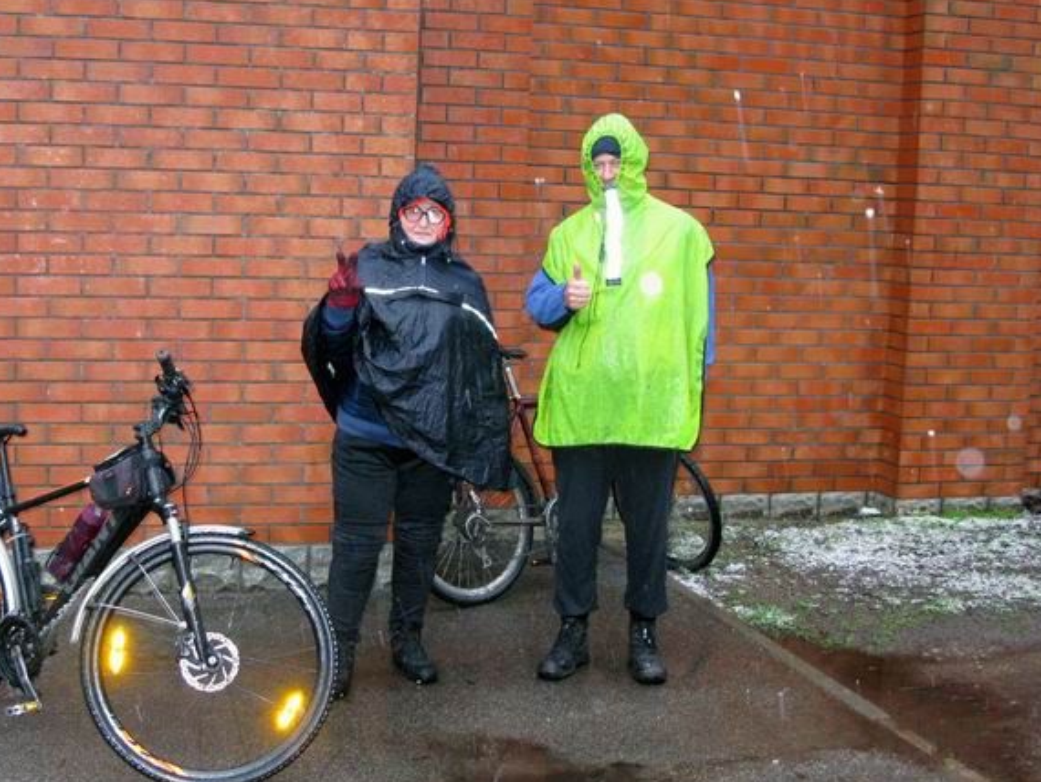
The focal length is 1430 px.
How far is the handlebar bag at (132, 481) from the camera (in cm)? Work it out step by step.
Edge pixels: (90, 477), (176, 477)
Actual span ≈ 25.4 cm
Apparent span = 176 − 90 = 86 px
Distance = focal length × actual span / apparent span = 1430 × 25.4 / 86 = 422.3 cm
